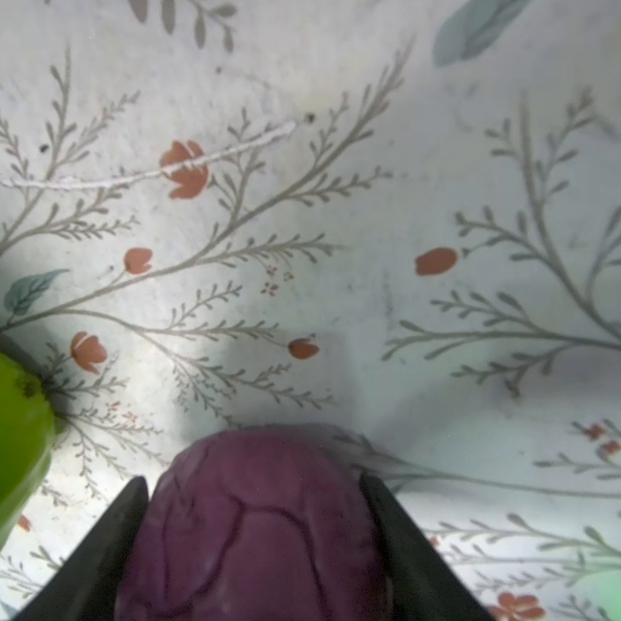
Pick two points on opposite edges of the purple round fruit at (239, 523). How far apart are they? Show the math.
Physical span ≈ 5.1 cm
Edge pixels: (142, 523), (373, 523)
Apparent span = 373 − 142 = 231 px
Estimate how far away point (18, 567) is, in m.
0.142
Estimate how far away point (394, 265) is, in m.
0.082
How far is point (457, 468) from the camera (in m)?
0.095
